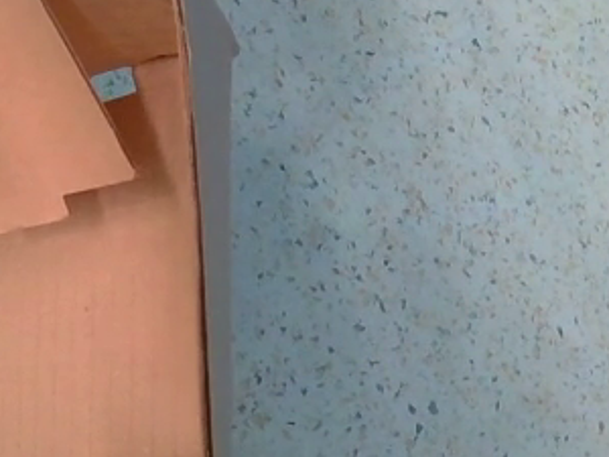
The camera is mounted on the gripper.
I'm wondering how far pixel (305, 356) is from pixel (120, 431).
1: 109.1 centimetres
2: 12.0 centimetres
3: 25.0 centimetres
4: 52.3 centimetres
2
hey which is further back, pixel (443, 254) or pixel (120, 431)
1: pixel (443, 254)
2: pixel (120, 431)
1
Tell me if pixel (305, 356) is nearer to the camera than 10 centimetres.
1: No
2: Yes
1
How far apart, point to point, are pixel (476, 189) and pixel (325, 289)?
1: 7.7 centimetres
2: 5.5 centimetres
1
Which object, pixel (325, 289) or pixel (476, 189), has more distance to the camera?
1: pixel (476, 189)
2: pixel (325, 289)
1
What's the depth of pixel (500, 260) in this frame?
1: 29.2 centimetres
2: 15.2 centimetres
1
